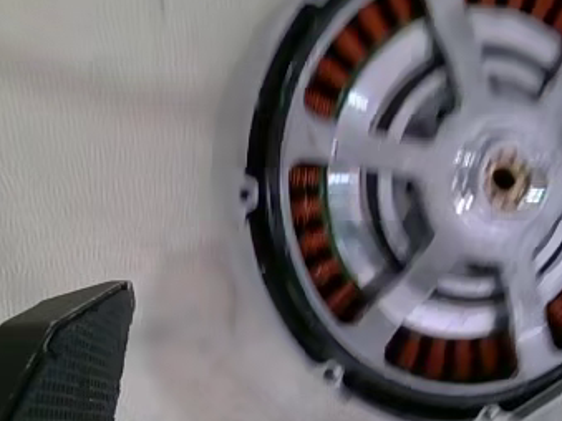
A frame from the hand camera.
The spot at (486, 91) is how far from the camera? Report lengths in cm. 12.7 centimetres.
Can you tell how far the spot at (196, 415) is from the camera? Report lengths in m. 0.140 metres.
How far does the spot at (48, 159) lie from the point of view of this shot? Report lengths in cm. 12.5 centimetres.
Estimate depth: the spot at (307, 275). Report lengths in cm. 12.3 centimetres.
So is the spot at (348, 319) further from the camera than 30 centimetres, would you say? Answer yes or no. No.
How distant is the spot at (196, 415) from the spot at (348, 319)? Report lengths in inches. 1.6 inches.
